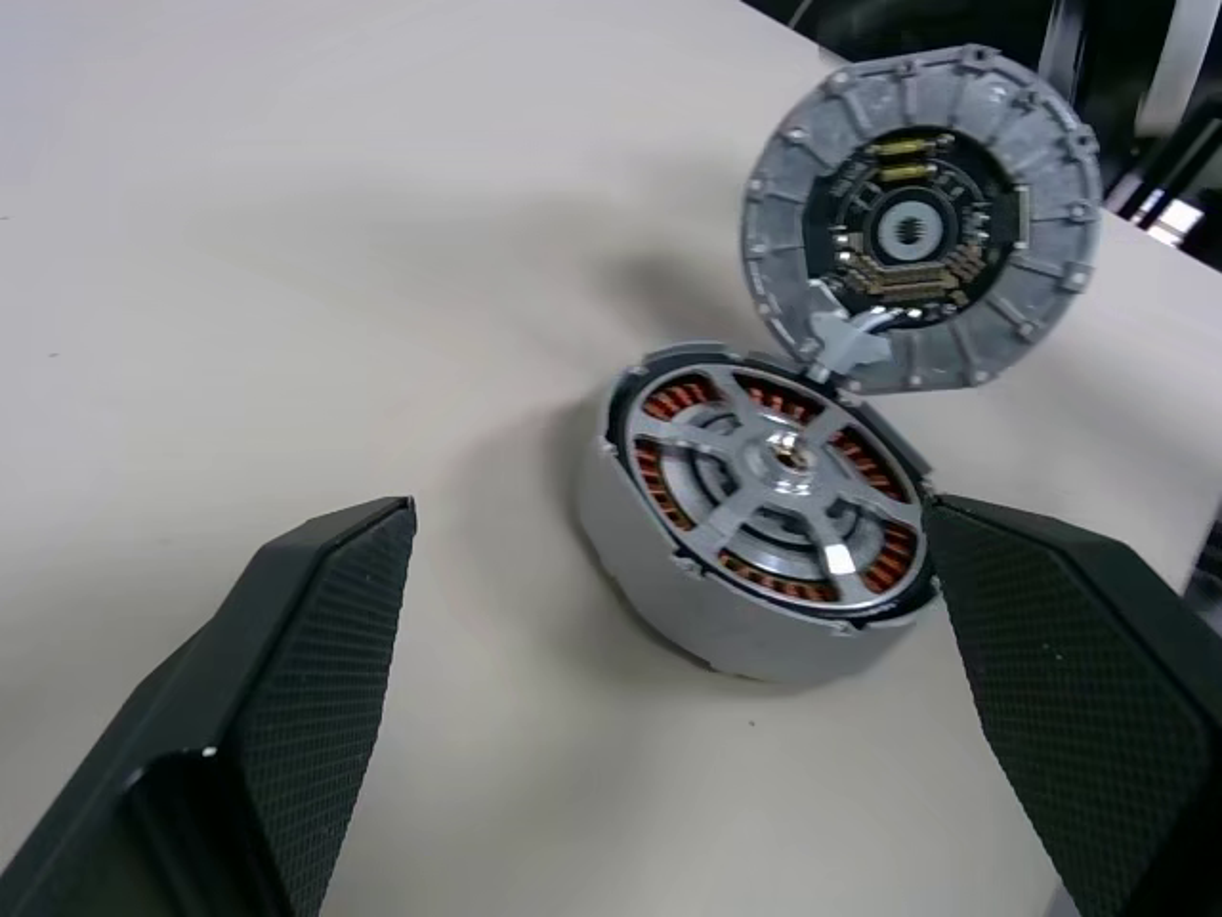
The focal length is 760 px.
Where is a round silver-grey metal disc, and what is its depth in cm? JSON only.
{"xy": [974, 94], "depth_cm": 17.3}
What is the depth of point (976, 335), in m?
0.190
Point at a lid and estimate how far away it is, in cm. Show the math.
Position in the image: (923, 205)
Edge pixels: (741, 239), (1098, 203)
Span in pixels = √((1098 − 741)² + (239 − 203)²) = 359 px
Physical span ≈ 8.4 cm
Distance = focal length × physical span / span in pixels = 760 × 8.4 / 359 = 17.8 cm
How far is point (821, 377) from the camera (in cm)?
20.4
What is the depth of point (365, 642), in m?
0.083
